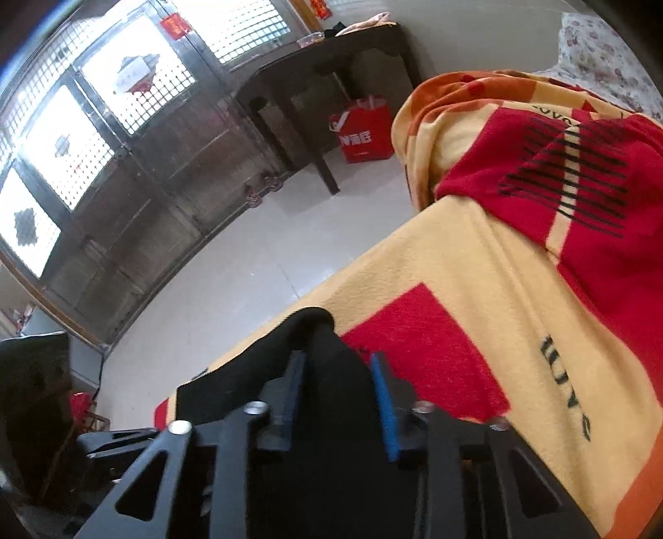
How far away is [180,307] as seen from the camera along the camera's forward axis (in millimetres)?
1340

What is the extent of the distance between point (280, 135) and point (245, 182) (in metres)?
0.420

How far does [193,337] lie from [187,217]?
0.974m

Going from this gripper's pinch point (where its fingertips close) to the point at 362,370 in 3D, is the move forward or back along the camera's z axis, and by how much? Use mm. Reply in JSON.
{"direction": "back", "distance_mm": 23}

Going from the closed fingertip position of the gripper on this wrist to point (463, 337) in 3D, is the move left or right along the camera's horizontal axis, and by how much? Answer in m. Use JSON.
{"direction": "right", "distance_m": 0.055}

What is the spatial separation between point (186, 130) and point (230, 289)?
3.771 feet

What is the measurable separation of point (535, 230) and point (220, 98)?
6.083ft

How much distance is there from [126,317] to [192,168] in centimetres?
139.9

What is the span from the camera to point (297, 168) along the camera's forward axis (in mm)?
1633

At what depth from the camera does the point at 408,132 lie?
0.260m

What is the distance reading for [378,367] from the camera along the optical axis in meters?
0.099

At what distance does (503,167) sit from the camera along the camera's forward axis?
0.126 m

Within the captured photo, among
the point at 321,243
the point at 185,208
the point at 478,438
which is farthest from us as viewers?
the point at 185,208

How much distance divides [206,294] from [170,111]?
1254 mm

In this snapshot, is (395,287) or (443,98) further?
(443,98)

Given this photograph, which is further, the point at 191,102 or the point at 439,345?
the point at 191,102

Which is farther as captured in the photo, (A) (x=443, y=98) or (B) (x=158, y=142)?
(B) (x=158, y=142)

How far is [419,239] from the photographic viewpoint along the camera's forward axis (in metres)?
0.141

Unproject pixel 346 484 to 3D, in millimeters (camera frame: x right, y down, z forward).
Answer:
(5, 69, 73)

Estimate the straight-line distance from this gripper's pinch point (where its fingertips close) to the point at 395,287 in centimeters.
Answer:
5.0

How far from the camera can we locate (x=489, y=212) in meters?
0.126

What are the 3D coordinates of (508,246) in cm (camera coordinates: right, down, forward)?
(9.2, -2.4, 10.9)

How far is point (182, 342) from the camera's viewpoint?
1.134m

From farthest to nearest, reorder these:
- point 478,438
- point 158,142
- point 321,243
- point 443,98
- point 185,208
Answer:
point 185,208
point 158,142
point 321,243
point 443,98
point 478,438

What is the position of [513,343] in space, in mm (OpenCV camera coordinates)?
(74, 21, 84)

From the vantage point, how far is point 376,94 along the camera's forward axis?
1144 millimetres

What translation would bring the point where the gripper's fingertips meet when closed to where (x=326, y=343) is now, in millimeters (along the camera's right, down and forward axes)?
(-4, -12, -8)
